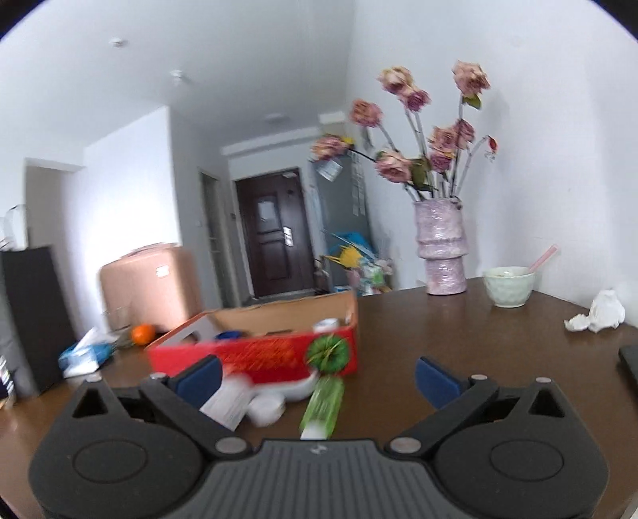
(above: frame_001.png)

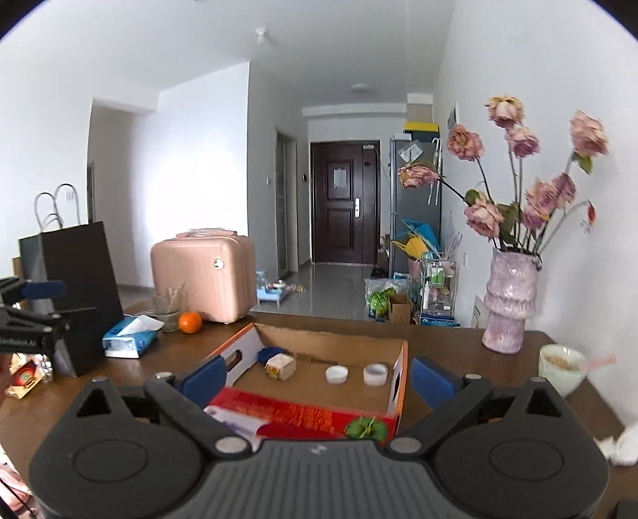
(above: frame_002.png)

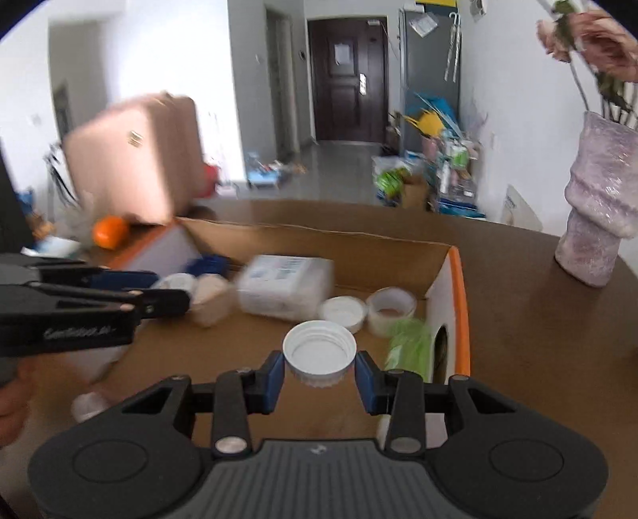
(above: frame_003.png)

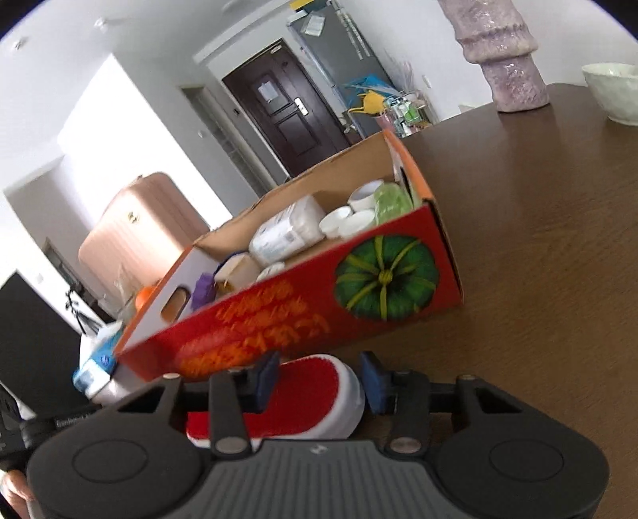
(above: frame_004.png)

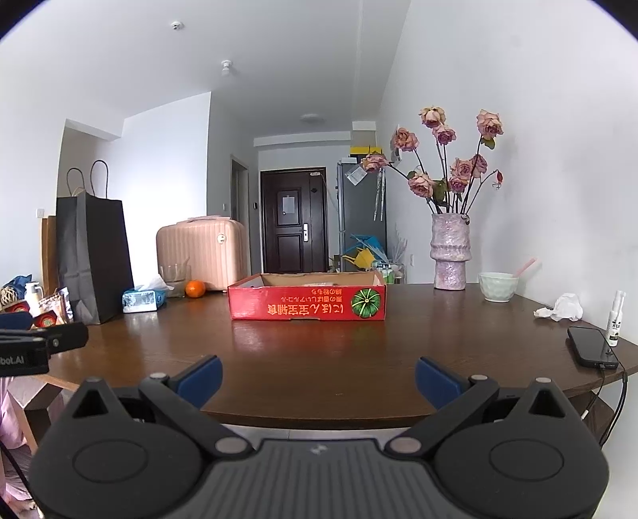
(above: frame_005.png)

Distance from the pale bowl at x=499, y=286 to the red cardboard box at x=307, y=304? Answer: about 479 millimetres
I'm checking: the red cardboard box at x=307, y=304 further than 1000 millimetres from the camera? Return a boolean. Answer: false
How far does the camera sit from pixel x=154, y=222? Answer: about 2950 millimetres
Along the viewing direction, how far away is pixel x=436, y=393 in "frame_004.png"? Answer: about 86 millimetres
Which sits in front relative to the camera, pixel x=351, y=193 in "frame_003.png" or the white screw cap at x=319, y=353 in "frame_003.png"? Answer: the white screw cap at x=319, y=353 in "frame_003.png"
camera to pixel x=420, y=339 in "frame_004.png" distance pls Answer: about 161 millimetres
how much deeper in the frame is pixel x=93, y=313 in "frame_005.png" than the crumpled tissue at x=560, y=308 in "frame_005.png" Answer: about 79 millimetres
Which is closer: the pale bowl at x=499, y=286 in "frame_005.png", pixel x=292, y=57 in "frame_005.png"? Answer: the pale bowl at x=499, y=286 in "frame_005.png"
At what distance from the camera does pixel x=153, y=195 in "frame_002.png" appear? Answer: about 3067 millimetres
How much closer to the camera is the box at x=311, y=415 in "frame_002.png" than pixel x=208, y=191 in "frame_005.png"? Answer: 2572 millimetres
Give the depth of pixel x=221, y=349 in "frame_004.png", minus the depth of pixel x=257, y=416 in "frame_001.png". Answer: -94 millimetres
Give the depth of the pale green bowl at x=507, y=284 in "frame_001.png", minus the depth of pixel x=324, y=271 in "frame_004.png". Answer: 327 millimetres
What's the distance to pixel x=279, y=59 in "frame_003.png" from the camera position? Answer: about 2850 millimetres
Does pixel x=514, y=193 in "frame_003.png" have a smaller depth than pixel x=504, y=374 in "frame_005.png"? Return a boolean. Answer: false
